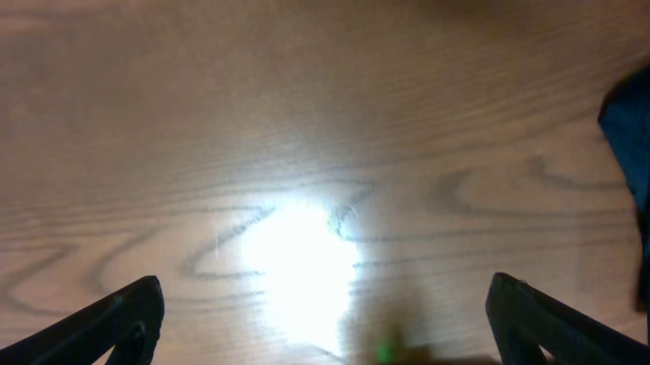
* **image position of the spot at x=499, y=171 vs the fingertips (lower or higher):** higher
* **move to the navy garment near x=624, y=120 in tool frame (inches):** right by 8.7 / up by 0.5 / forward by 6.6
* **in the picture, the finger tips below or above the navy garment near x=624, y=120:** below
